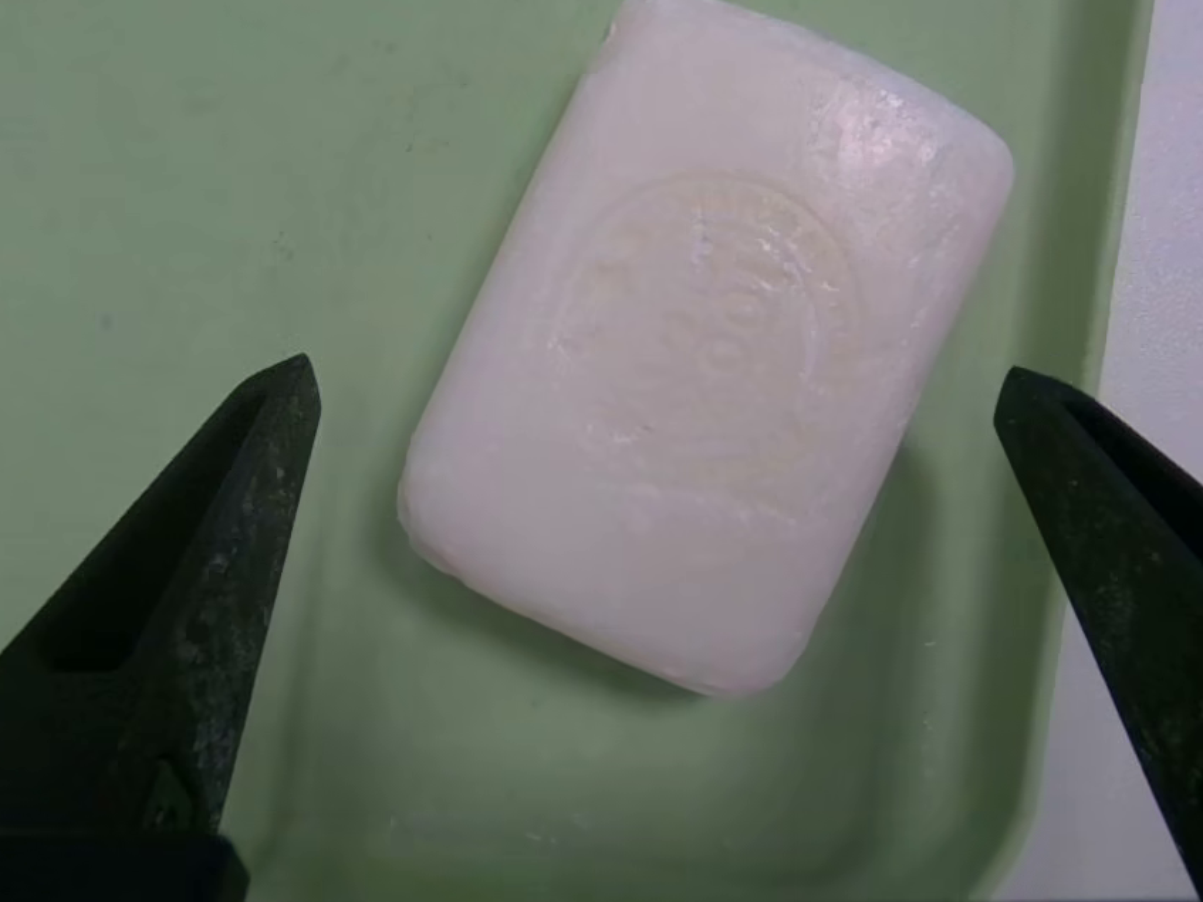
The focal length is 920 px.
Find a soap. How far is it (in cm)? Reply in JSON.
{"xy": [702, 343], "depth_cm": 11.8}
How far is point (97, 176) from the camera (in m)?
0.144
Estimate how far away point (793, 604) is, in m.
0.119
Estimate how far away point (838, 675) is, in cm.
14.5
